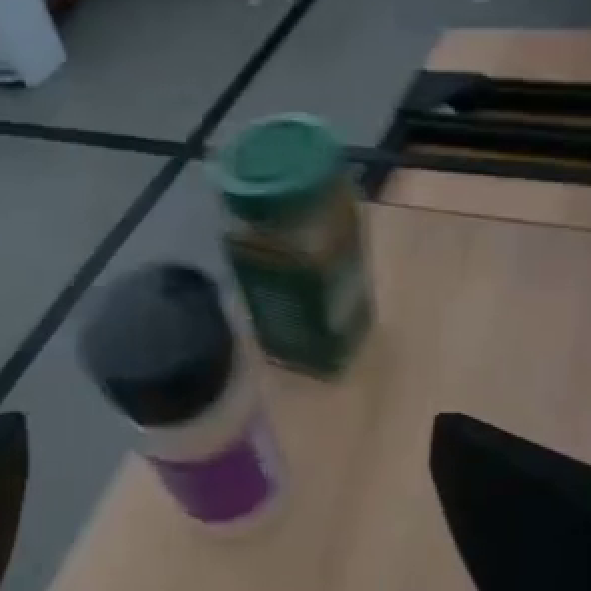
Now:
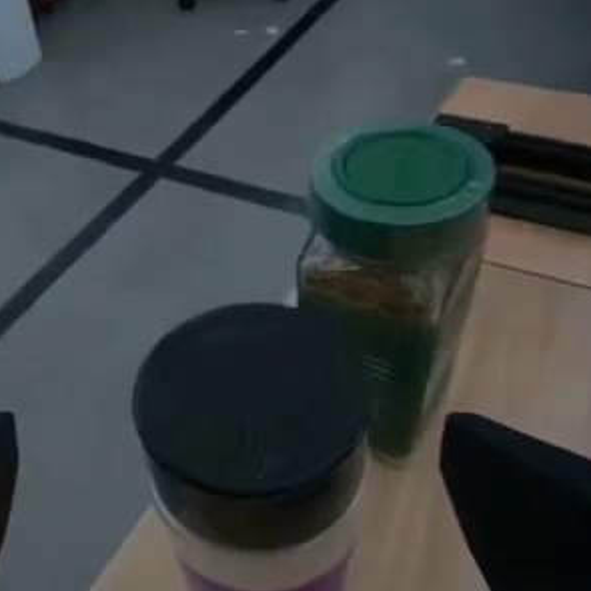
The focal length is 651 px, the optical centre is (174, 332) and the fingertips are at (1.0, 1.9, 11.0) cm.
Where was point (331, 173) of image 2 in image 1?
[231, 162]
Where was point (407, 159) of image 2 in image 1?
[278, 145]
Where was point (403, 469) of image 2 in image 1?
[336, 383]
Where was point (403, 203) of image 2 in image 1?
[274, 179]
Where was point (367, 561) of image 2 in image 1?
[304, 453]
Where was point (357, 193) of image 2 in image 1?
[245, 176]
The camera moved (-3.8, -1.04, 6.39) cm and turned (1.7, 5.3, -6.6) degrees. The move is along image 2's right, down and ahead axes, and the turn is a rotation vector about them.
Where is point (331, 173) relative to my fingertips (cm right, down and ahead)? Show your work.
Same point in image 1: (231, 162)
Lens distortion: small
Without the rotation = (231, 162) rotated by (-1.7, -5.3, 6.6) degrees = (188, 187)
Disparity in x = 188 − 331 = -143 px
Pixels from centre = 188 − 174 = 14 px
Depth = (focal length × move right − pixels from centre × move ahead) ÷ disparity = (651 × (-3.8) − 14 × 6.39) ÷ (-143) = (-2473.8 − 89.46) ÷ (-143) = -2563.26 ÷ (-143) = 17.9 cm
Right of the camera = (x − centre x) × depth ÷ focal length = (331 − 174) × 17.9 ÷ 651 = 4.3 cm
Down from the camera = (y − centre y) × depth ÷ focal length = (173 − 332) × 17.9 ÷ 651 = -4.4 cm
From the fingertips = (right, down, depth) − fingertips = (4.3, -4.4, 17.9) − (1.0, 1.9, 11.0) = (3.3, -6.3, 6.9) cm
Would closing now pinch that exact spot? no
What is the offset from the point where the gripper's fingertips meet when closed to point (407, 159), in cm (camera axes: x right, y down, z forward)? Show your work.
Same point in image 1: (278, 145)
Lens distortion: small
Without the rotation = (278, 145) rotated by (-1.7, -5.3, 6.6) degrees = (236, 177)
Disparity in x = 236 − 407 = -171 px
Pixels from centre = 236 − 174 = 62 px
Depth = (focal length × move right − pixels from centre × move ahead) ÷ disparity = (651 × (-3.8) − 62 × 6.39) ÷ (-171) = (-2473.8 − 396.18) ÷ (-171) = -2869.98 ÷ (-171) = 16.8 cm
Right of the camera = (x − centre x) × depth ÷ focal length = (407 − 174) × 16.8 ÷ 651 = 6.0 cm
Down from the camera = (y − centre y) × depth ÷ focal length = (159 − 332) × 16.8 ÷ 651 = -4.5 cm
From the fingertips = (right, down, depth) − fingertips = (6.0, -4.5, 16.8) − (1.0, 1.9, 11.0) = (5.0, -6.4, 5.8) cm
Would closing now pinch that exact spot? no
